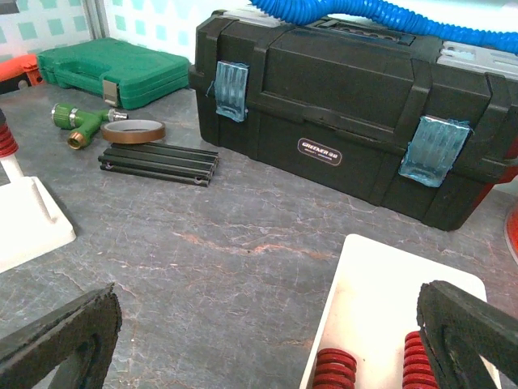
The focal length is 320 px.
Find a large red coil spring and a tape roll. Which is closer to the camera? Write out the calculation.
Large red coil spring: at (335, 372), depth ≈ 22.0 cm
Tape roll: at (144, 133), depth ≈ 44.6 cm
Comparison: 22.0 < 44.6
Answer: large red coil spring
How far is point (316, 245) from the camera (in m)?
0.354
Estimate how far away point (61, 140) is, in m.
0.477
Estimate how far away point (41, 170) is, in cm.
41.7
